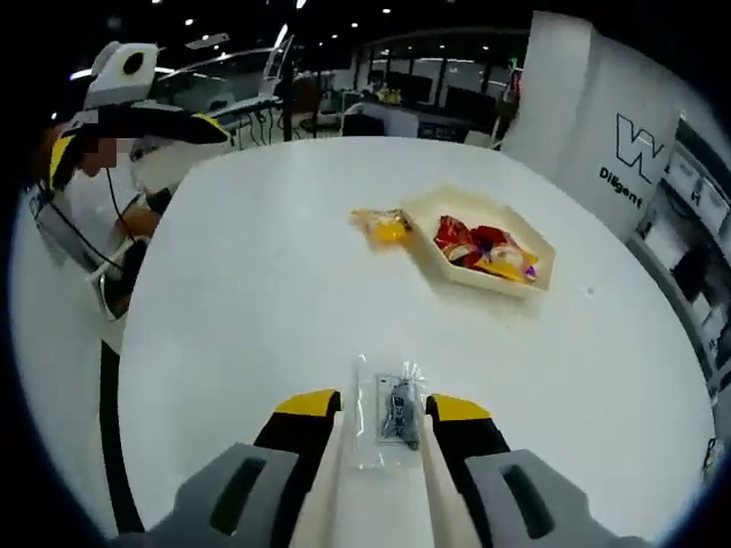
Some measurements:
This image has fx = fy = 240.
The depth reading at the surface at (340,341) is 186 millimetres.
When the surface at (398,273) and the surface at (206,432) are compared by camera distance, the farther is the surface at (398,273).
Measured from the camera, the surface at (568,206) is 584 millimetres away.
